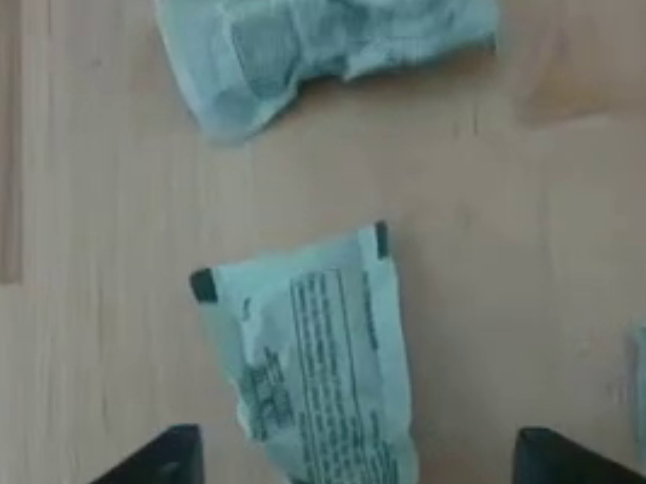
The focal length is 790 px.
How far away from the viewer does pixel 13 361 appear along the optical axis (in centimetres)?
13.2

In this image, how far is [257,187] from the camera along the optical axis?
0.133 metres

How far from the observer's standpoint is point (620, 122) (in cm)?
12.6

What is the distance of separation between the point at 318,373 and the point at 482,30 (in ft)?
0.193

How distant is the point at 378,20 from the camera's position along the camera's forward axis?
0.129 meters

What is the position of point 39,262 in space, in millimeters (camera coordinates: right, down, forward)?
(-50, 4, 137)

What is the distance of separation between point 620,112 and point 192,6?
7.2 centimetres

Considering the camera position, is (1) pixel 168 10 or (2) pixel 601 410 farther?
(1) pixel 168 10

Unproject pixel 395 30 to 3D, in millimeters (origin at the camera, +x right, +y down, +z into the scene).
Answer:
(11, -33, 128)

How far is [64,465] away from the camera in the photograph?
4.91 inches

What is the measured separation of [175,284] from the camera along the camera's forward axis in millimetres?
131

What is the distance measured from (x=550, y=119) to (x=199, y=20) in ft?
0.197

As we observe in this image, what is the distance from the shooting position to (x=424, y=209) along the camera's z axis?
5.00 inches

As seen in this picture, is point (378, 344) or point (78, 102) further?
point (78, 102)

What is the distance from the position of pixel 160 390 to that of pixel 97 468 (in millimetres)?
16

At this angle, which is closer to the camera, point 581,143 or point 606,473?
point 606,473

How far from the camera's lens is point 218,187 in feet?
0.442

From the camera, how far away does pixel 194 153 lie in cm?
13.7

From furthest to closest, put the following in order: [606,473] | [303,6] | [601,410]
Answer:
1. [303,6]
2. [601,410]
3. [606,473]

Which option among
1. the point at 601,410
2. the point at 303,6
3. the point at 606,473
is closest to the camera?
the point at 606,473

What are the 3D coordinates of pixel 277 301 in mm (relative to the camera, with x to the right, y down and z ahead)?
(-7, 9, 118)

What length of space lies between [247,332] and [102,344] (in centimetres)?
2.8

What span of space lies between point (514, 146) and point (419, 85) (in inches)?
0.74
